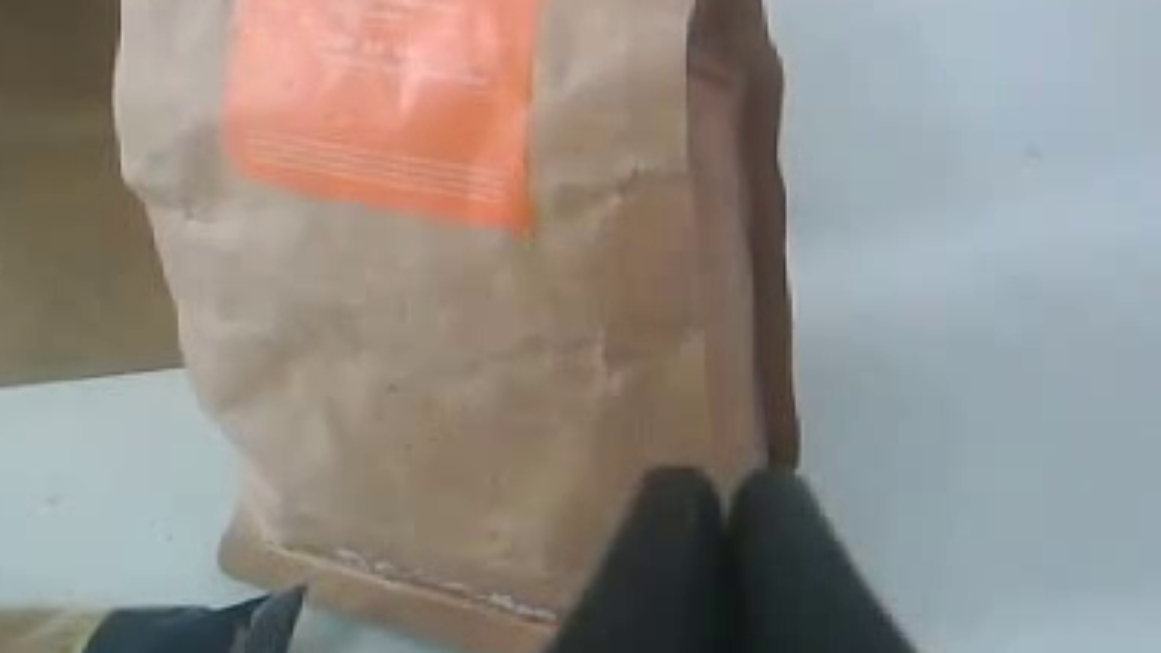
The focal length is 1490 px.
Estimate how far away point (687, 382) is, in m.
0.276
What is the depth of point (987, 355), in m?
0.377
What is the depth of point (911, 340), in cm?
38.5
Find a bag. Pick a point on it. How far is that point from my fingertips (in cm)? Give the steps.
Where the fingertips would meet: pixel (718, 605), depth ≈ 12.0 cm
Bag: pixel (445, 83), depth ≈ 26.6 cm
Ahead = object depth − fingertip depth = 26.6 − 12.0 = 14.6 cm
Right of the fingertips ≈ -4.7 cm
Down from the fingertips ≈ -5.2 cm
Straight-line distance = √(ahead² + right² + down²) = √(14.6² + (-4.7)² + (-5.2)²) = 16.2 cm
